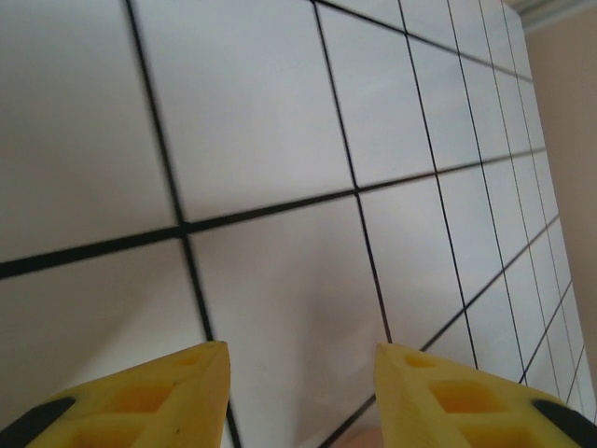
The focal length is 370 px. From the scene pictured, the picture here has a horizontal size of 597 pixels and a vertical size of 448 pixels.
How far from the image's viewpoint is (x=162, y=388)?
0.071 metres

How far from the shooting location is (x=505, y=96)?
1.370 ft

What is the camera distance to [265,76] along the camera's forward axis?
0.510 feet

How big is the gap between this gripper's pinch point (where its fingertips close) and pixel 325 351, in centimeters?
7.0

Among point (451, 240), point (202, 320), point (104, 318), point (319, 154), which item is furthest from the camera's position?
point (451, 240)

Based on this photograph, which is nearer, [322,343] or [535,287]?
[322,343]

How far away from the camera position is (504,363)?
0.308 metres

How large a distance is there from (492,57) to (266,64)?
358mm

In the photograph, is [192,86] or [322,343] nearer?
[192,86]

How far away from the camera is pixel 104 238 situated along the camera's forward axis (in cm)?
10.3

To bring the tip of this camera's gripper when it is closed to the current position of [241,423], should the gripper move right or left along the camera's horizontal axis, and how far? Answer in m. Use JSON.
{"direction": "left", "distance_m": 0.021}

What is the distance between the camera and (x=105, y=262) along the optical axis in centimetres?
10.3

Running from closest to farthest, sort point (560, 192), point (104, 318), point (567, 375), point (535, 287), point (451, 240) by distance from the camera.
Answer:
point (104, 318) < point (451, 240) < point (535, 287) < point (567, 375) < point (560, 192)

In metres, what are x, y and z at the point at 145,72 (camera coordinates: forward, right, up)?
(0.118, -0.049, 0.050)

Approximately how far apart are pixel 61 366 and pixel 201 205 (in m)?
0.061

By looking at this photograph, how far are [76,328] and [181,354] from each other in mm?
35

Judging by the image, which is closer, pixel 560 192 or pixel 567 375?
pixel 567 375

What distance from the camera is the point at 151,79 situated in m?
0.119

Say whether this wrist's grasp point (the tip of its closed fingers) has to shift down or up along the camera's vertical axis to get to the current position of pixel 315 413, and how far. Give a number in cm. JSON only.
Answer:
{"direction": "down", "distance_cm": 4.3}

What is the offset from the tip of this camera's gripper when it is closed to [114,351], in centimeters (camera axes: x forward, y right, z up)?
(0.8, -5.2, -0.1)

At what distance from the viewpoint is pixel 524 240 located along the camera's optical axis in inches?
15.68

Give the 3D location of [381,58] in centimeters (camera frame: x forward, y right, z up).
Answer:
(22.8, 5.3, 10.4)

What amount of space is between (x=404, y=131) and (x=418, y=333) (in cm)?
12.6

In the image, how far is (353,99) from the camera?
0.200 metres

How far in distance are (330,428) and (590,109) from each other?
629mm

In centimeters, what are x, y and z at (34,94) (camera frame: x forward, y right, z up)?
(9.6, -6.9, 3.4)

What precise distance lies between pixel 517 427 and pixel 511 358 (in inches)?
12.53
